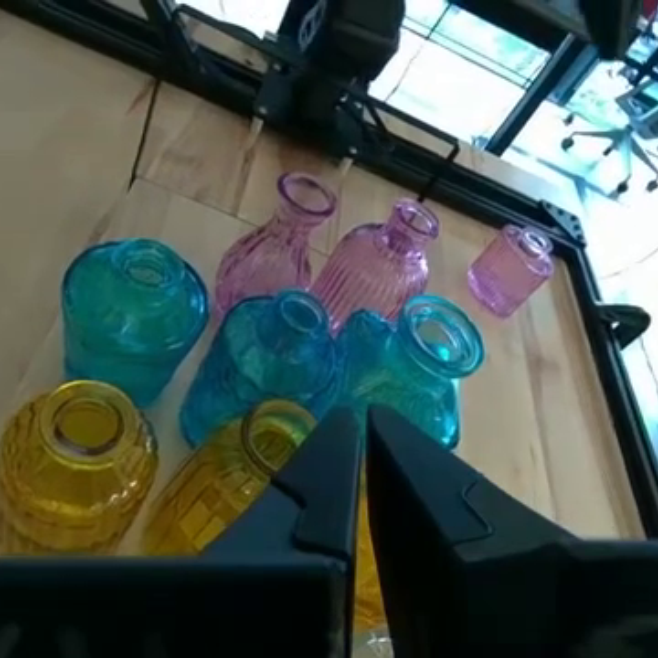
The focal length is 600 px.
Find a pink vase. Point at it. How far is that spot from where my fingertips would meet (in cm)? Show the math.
Where the fingertips would meet: at (360, 433), depth ≈ 10.9 cm
Pink vase: at (265, 267), depth ≈ 36.3 cm
Forward = object depth − fingertip depth = 36.3 − 10.9 = 25.4 cm
Right of the fingertips ≈ -3.3 cm
Down from the fingertips ≈ -5.7 cm
Distance = √(forward² + right² + down²) = √(25.4² + (-3.3)² + (-5.7)²) = 26.2 cm
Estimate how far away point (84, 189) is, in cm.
49.0
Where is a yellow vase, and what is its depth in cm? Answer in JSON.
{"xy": [79, 448], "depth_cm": 21.4}
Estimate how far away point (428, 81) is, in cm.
318.4
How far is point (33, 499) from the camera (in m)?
0.217
